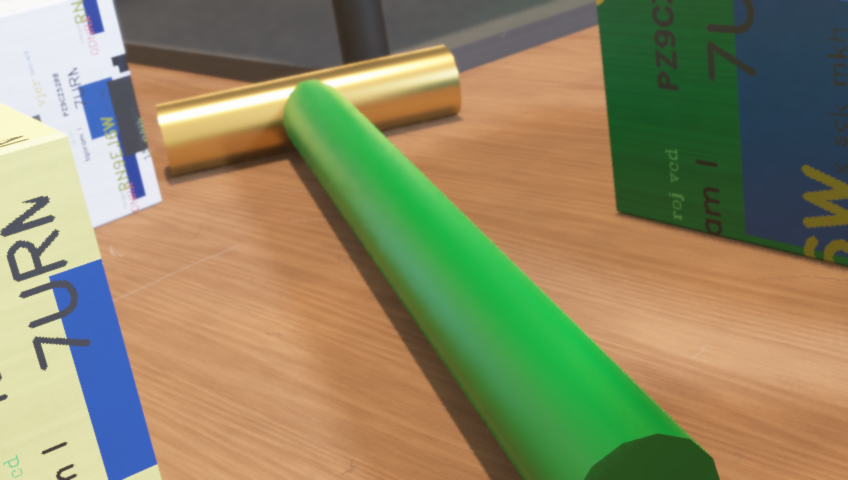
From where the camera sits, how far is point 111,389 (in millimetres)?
189

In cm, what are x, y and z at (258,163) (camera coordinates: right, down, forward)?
(-6.1, -2.8, 42.3)

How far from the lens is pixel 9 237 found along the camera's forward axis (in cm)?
17.4

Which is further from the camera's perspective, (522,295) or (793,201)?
(793,201)

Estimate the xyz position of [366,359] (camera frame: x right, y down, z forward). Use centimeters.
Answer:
(-1.3, 2.7, 26.1)

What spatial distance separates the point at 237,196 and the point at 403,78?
0.262 ft

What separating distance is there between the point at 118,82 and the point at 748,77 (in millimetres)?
206

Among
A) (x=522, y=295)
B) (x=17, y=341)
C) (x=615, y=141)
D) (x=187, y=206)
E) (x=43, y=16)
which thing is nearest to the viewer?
(x=17, y=341)

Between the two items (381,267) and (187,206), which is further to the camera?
(187,206)

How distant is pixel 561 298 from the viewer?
27.5 cm

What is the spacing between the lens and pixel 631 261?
0.289 metres

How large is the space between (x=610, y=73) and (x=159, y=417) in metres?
0.146

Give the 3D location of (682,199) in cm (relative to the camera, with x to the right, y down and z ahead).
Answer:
(6.7, -1.1, 30.0)

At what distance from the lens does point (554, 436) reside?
17.7 centimetres

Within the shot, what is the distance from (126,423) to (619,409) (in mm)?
81

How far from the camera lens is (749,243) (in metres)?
0.288

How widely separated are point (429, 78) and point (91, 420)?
261mm

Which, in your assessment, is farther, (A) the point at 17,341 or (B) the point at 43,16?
(B) the point at 43,16

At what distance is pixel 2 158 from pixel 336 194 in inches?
6.30

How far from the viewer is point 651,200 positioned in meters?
0.309

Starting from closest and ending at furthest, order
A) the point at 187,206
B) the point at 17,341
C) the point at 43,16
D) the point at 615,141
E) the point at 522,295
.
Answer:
1. the point at 17,341
2. the point at 522,295
3. the point at 615,141
4. the point at 43,16
5. the point at 187,206

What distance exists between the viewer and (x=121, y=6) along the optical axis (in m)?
0.799

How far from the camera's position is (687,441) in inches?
6.65
